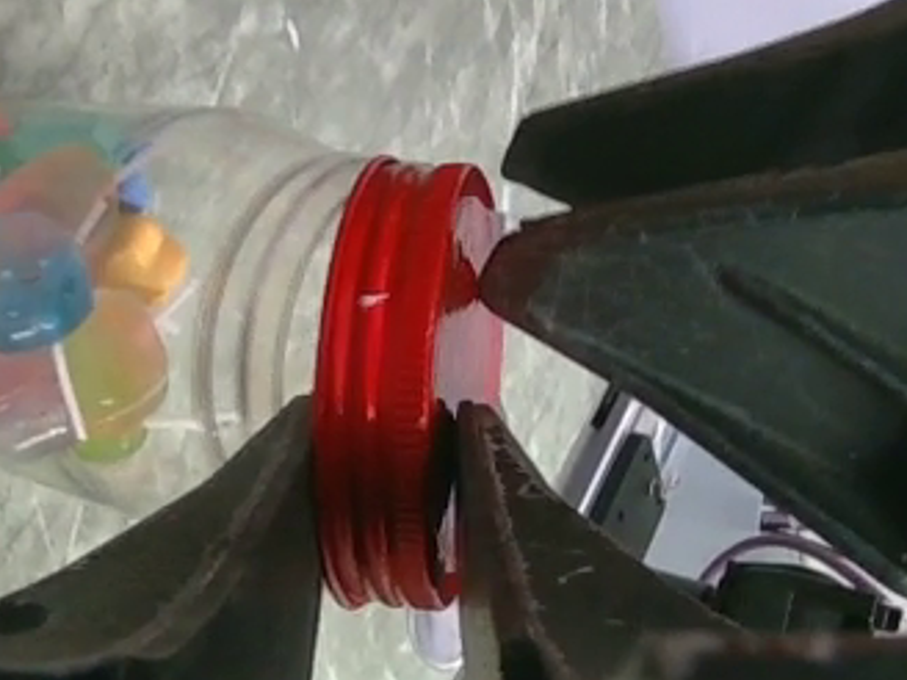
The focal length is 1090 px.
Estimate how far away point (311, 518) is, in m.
0.135
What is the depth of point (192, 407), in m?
0.176
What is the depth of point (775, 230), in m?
0.145
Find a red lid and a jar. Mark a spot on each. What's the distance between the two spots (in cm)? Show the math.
Red lid: pixel (413, 341), depth ≈ 13.6 cm
Jar: pixel (67, 297), depth ≈ 17.7 cm
Difference across the image ≈ 5.8 cm
Depth difference = 17.7 - 13.6 = 4.1 cm
Distance = sqrt(difference across the image^2 + depth difference^2) = sqrt(5.8^2 + 4.1^2) = 7.1 cm
